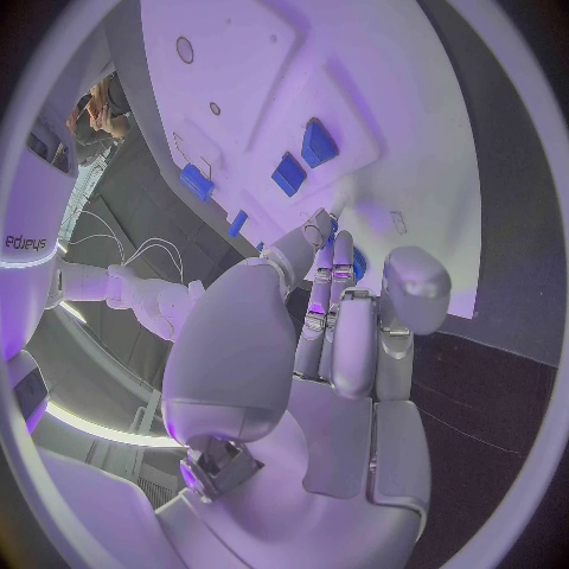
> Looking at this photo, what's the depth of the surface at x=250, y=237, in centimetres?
approx. 32 centimetres
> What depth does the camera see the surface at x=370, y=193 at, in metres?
approx. 0.10 metres
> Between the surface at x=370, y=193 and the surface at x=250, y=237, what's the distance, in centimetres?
approx. 26 centimetres
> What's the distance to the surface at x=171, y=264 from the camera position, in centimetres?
approx. 105 centimetres
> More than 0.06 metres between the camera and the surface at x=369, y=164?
yes
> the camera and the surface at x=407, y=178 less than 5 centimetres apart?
no
